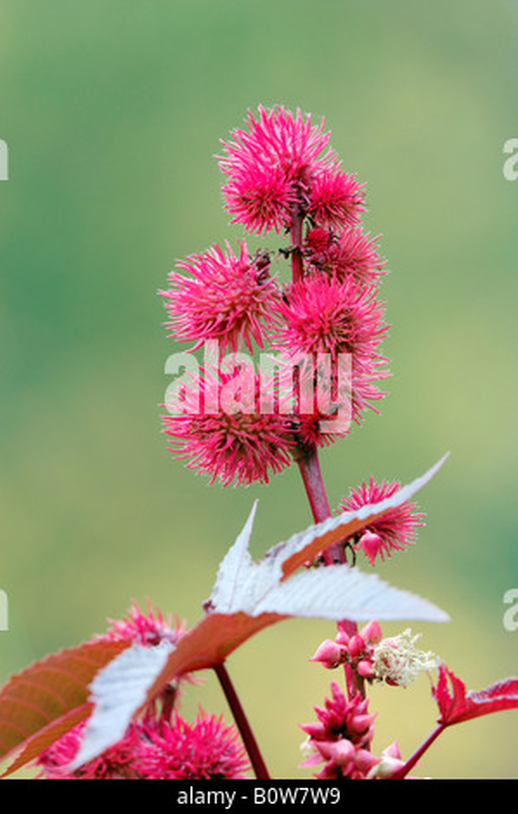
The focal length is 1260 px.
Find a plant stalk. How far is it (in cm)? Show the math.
Position in the image: (241, 723)
Edge pixels: (219, 665), (264, 778)
Size in the image = sqrt((264 - 219)^2 + (778 - 665)^2) = 122 px
Real size ≈ 2.4 cm
Distance from the camera = focal length * real size / size in the image = 1260 * 2.4 / 122 = 24.8 cm
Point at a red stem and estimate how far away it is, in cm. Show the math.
Position in the image: (335, 549)
Edge pixels: (309, 452), (362, 697)
Size in the image = sqrt((362 - 309)^2 + (697 - 452)^2) = 251 px
Real size ≈ 6.3 cm
Distance from the camera = focal length * real size / size in the image = 1260 * 6.3 / 251 = 31.6 cm
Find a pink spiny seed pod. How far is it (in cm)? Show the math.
Position in the image: (229, 430)
Edge pixels: (179, 399), (284, 466)
Size in the image = sqrt((284 - 179)^2 + (466 - 399)^2) = 125 px
Real size ≈ 3.4 cm
Distance from the camera = focal length * real size / size in the image = 1260 * 3.4 / 125 = 34.3 cm
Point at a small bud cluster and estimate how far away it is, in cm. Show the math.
Position in the image: (376, 655)
Edge pixels: (319, 646), (435, 664)
Size in the image = sqrt((435 - 319)^2 + (664 - 646)^2) = 117 px
Real size ≈ 2.7 cm
Distance from the camera = focal length * real size / size in the image = 1260 * 2.7 / 117 = 29.1 cm
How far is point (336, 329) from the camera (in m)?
0.34
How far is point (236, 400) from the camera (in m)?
0.34
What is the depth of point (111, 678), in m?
0.22
